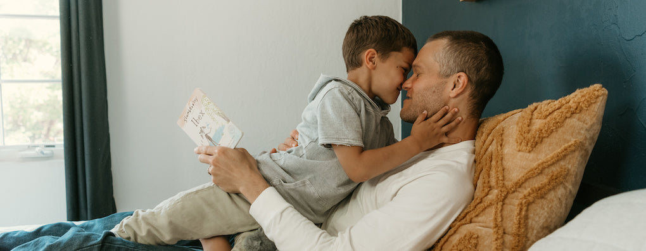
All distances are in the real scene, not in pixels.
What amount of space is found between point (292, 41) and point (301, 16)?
0.17m

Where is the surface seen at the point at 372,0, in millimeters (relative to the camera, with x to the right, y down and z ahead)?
(329, -837, 2744)

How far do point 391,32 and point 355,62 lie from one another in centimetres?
16

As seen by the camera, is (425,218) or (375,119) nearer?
(425,218)

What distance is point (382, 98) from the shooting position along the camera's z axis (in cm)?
141

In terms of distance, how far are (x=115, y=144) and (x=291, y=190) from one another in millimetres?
1835

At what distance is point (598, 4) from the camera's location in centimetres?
104

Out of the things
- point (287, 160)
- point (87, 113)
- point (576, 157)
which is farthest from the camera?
point (87, 113)

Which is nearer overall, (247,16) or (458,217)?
(458,217)

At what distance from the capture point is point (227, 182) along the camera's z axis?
1.25 m

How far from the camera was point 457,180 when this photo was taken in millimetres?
990

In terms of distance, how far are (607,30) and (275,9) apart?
6.62ft

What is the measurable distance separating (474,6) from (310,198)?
44.5 inches

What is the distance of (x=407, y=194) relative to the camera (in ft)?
3.33

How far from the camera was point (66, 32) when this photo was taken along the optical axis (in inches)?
94.7

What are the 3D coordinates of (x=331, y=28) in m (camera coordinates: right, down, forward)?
(0.06, -0.64, 2.73)

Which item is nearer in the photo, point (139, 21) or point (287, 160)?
point (287, 160)

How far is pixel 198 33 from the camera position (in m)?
2.63

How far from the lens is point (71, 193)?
2.46 m

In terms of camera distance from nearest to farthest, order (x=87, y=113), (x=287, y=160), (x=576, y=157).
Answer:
(x=576, y=157) < (x=287, y=160) < (x=87, y=113)

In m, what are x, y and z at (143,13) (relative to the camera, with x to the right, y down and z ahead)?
(-1.13, -0.70, 2.58)

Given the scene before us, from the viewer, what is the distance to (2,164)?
2.55m

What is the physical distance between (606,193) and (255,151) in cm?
209
